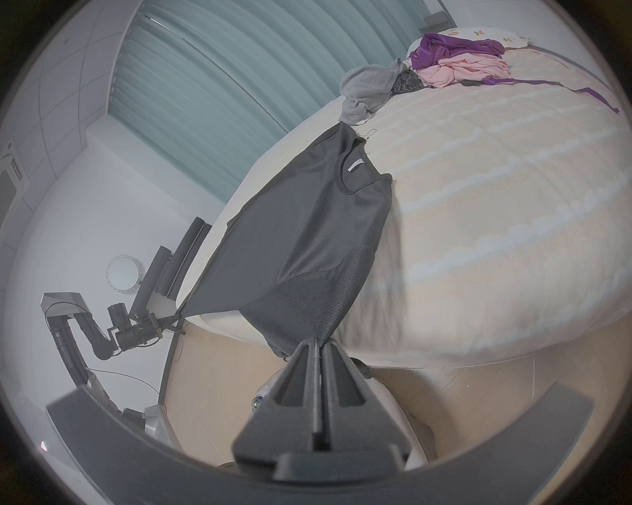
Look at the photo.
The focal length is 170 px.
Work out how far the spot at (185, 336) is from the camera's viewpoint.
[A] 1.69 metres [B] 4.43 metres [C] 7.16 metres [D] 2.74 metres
A
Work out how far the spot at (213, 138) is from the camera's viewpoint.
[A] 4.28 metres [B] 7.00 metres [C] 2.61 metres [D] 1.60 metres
D
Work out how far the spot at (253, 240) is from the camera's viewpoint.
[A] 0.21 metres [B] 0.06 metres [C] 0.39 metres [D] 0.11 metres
C
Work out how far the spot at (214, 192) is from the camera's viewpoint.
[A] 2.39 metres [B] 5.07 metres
A
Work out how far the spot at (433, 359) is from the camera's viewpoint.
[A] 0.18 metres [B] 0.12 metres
B
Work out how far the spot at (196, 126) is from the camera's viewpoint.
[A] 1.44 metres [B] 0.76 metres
A
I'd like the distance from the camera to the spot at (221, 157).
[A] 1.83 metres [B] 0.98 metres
A
